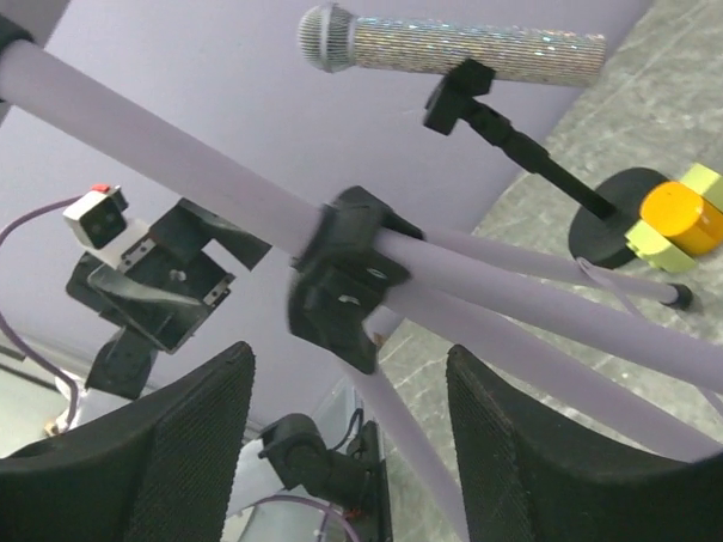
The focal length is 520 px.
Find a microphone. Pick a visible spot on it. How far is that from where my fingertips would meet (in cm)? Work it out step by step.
Where the fingertips would meet: at (349, 350), depth ≈ 14.9 cm
Microphone: at (424, 47), depth ≈ 39.1 cm
Forward = object depth - fingertip depth = 39.1 - 14.9 = 24.2 cm
Right of the fingertips ≈ 4.8 cm
Down from the fingertips ≈ -19.8 cm
Total distance = sqrt(forward^2 + right^2 + down^2) = sqrt(24.2^2 + 4.8^2 + (-19.8)^2) = 31.6 cm
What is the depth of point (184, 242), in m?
0.501
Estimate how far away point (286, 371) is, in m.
0.961
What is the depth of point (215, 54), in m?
0.697
